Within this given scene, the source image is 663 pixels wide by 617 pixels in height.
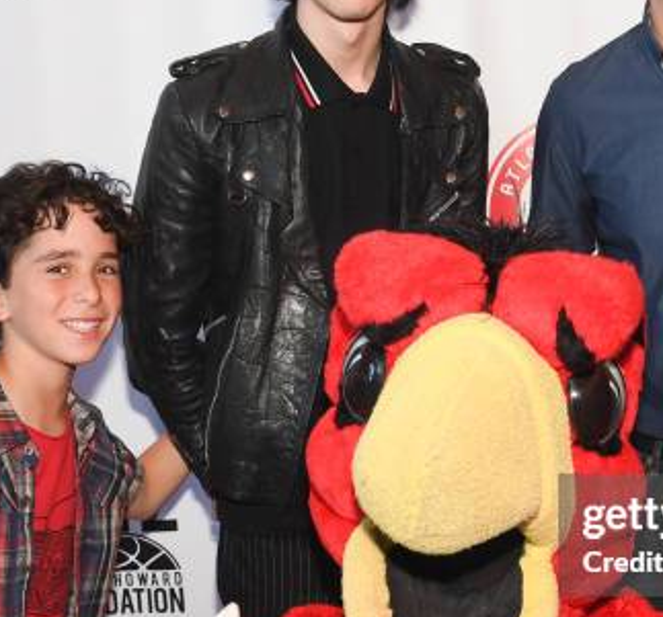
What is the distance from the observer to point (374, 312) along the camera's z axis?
1316 millimetres

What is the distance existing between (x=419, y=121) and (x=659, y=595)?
78cm

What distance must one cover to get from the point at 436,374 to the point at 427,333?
0.31 ft

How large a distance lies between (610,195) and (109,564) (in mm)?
896

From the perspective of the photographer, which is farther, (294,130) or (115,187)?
(115,187)

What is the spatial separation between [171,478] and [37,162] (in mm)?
639

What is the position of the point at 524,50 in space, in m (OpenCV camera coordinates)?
(0.34, -0.45, 2.40)

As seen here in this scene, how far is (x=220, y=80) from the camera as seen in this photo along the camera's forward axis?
2011 millimetres

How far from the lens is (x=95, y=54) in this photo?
246 cm

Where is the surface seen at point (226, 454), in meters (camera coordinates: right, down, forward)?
(-0.15, 0.20, 1.96)

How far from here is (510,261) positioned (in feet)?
4.48

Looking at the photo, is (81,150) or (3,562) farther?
(81,150)

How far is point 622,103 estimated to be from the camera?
6.57 feet

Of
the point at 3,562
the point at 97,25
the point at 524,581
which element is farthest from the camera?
the point at 97,25

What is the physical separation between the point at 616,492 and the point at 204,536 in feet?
4.58

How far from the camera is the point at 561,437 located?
1.22 m

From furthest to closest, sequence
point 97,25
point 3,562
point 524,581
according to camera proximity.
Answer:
point 97,25, point 3,562, point 524,581

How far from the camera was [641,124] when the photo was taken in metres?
1.97

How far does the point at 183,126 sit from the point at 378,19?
33 cm

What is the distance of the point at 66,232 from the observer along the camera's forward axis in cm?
194

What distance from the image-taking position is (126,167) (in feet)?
8.18

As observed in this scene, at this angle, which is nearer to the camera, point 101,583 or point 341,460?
point 341,460

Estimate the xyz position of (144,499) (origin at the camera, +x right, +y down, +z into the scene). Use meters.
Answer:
(-0.29, 0.30, 2.20)
